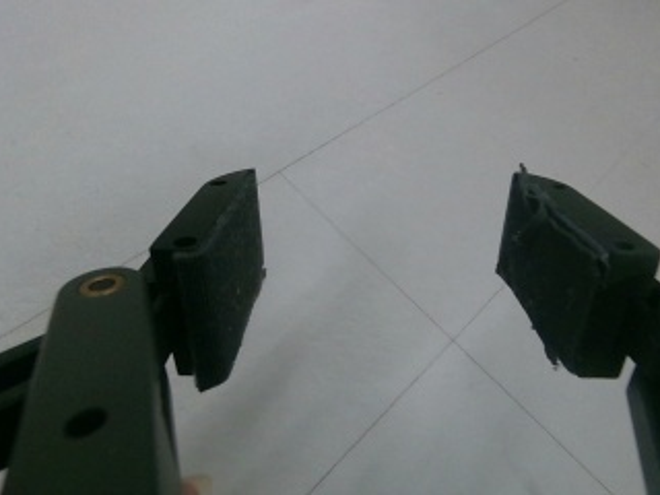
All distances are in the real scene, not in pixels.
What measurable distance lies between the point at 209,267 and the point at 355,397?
7.9 cm

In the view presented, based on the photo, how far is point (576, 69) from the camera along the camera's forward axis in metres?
0.243

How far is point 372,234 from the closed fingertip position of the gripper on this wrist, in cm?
6.5

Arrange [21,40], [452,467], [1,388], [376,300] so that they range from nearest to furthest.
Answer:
[1,388]
[452,467]
[376,300]
[21,40]

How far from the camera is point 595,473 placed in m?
0.135

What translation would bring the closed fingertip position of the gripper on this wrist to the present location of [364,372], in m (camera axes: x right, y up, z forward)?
(0.001, -0.045, 0.037)

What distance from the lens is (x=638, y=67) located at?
25.2 cm

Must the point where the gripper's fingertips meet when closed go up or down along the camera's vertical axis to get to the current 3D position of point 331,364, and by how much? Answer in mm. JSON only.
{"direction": "down", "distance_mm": 42}

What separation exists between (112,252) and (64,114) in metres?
0.070

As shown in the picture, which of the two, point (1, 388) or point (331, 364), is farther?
point (331, 364)

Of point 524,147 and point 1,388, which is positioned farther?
point 524,147

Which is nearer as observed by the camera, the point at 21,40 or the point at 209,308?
the point at 209,308

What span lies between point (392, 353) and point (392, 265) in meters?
0.034

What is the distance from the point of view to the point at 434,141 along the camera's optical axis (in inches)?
7.91

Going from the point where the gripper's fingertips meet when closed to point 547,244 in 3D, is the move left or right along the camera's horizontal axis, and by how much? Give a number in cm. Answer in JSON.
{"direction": "right", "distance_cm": 3.3}

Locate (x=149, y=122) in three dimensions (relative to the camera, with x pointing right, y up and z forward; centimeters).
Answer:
(-7.4, 5.1, 18.7)

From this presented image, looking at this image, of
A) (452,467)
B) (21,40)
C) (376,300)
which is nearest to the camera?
(452,467)

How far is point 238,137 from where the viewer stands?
189 mm

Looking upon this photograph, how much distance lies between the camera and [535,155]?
0.203 m

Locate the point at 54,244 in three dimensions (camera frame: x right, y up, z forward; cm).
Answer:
(-9.2, 0.1, 15.4)

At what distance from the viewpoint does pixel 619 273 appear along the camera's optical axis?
72 mm

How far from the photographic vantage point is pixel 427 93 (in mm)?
217

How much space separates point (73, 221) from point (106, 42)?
9.9 cm

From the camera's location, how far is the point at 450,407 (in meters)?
0.141

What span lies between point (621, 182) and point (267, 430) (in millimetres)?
189

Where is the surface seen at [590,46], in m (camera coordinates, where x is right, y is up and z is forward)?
(0.155, 0.120, 0.256)

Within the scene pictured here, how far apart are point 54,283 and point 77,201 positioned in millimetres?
33
